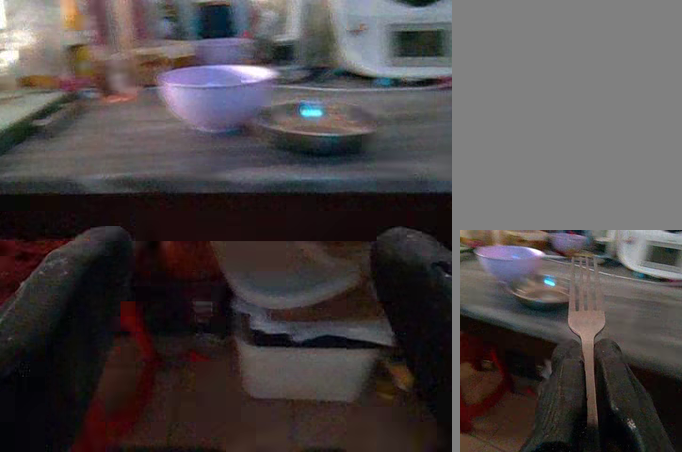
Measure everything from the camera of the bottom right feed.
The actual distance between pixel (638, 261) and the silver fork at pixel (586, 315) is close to 487 millimetres.
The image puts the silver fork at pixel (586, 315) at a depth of 121 millimetres.
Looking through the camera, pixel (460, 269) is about 473 millimetres away.
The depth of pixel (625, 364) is 72 millimetres.
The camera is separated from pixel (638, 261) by 521 millimetres.
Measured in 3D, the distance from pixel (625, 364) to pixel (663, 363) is 184 millimetres.
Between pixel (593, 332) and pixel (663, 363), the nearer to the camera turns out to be pixel (593, 332).
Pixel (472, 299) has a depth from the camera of 335 millimetres.
